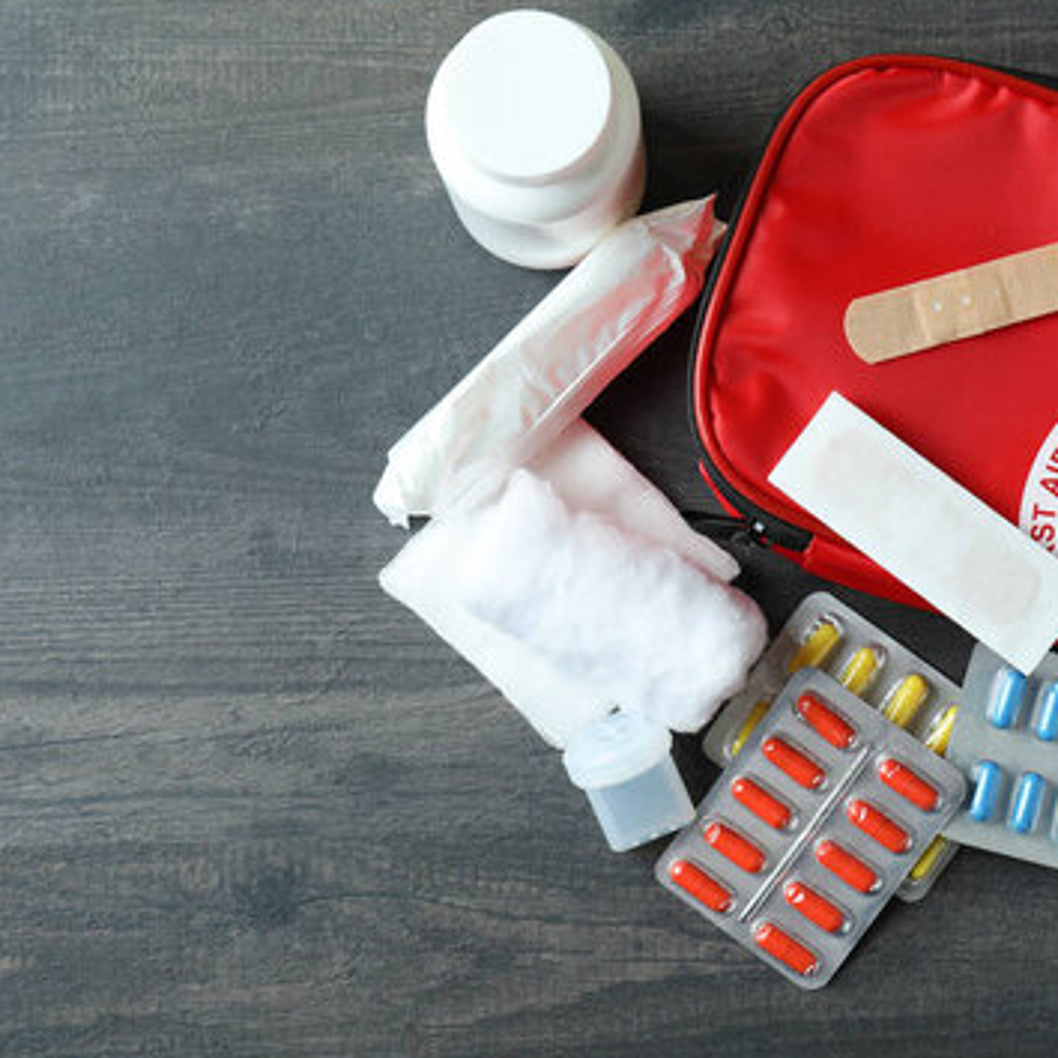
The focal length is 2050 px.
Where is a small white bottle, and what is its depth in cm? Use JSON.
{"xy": [536, 138], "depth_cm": 55.5}
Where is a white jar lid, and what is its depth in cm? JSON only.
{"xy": [524, 94], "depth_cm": 55.8}
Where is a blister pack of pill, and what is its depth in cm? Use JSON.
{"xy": [811, 829], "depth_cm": 60.1}
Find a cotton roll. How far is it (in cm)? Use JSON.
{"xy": [608, 608], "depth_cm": 57.8}
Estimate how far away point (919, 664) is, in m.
0.612
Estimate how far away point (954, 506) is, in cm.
55.2
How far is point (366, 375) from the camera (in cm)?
62.0
